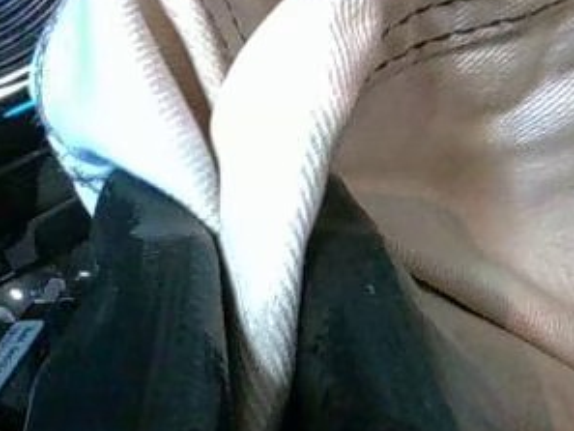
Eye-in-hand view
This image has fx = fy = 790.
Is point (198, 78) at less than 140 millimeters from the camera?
Yep.
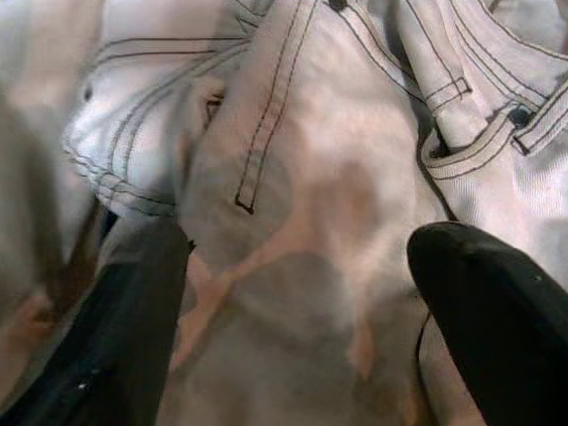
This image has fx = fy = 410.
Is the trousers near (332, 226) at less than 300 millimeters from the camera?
Yep.
